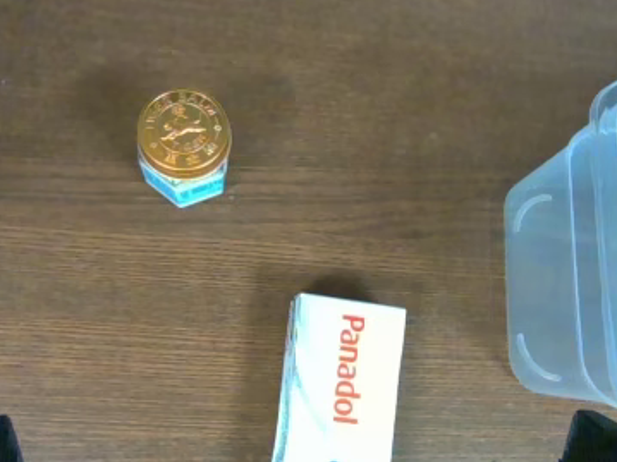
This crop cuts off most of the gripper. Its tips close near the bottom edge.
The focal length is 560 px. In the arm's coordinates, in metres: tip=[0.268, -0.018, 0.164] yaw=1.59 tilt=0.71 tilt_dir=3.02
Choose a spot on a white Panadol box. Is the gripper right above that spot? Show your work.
White Panadol box: pixel (337, 401)
Where the gripper would land: (248, 406)
Gap right in the picture: about 0.037 m
Gap up in the picture: about 0.003 m
Picture right, in the arm's axes = (cos(yaw), sin(yaw)) = (cos(1.59), sin(1.59)) = (-0.019, 1.000)
Picture up, in the arm's axes = (-sin(yaw), cos(yaw)) = (-1.000, -0.019)
Move = gap right * picture right + gap up * picture up = 0.037 * (-0.019, 1.000) + 0.003 * (-1.000, -0.019) = (-0.004, 0.037) m
Goal = tip + move = (0.268, -0.018) + (-0.004, 0.037) = (0.264, 0.019) m
Distance to move = sqrt((-0.004)^2 + 0.037^2) = 0.037 m
Lined up (within 0.02 m)? 0.037 >= 0.02, so no
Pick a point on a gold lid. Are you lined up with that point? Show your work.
Gold lid: pixel (183, 141)
Where the gripper would land: (248, 406)
Gap right in the picture: about -0.034 m
Gap up in the picture: about 0.110 m
Picture right, in the arm's axes = (cos(yaw), sin(yaw)) = (cos(1.59), sin(1.59)) = (-0.019, 1.000)
Picture up, in the arm's axes = (-sin(yaw), cos(yaw)) = (-1.000, -0.019)
Move = gap right * picture right + gap up * picture up = -0.034 * (-0.019, 1.000) + 0.110 * (-1.000, -0.019) = (-0.109, -0.036) m
Goal = tip + move = (0.268, -0.018) + (-0.109, -0.036) = (0.159, -0.054) m
Distance to move = sqrt((-0.109)^2 + (-0.036)^2) = 0.115 m
Lined up (within 0.02 m)? 0.115 >= 0.02, so no
